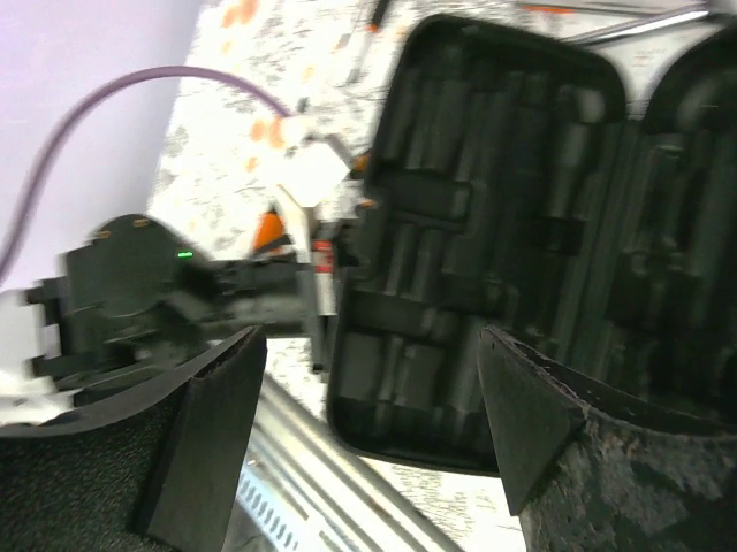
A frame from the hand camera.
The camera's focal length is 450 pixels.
[request] Which border of the frame, right or left, lies furthest from the black tool case near (541, 215)?
[reply] Left.
[request] Hooking the black tool case near (541, 215) and towing it rightward across the picture would take it which way, away from the centre or toward the centre?
[reply] Away from the centre.
